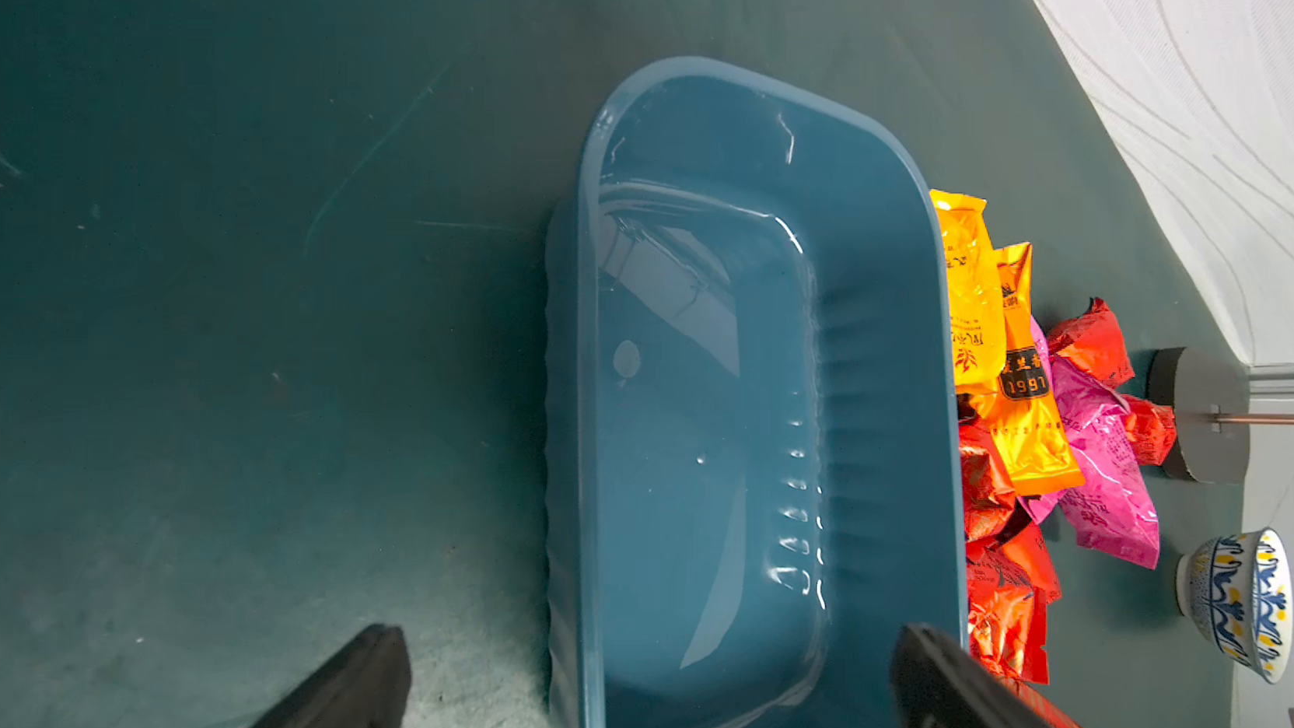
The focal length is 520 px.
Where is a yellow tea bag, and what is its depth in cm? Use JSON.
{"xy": [979, 337], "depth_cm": 27.3}
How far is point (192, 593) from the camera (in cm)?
14.1
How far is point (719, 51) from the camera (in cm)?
24.9
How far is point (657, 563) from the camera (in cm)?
21.1
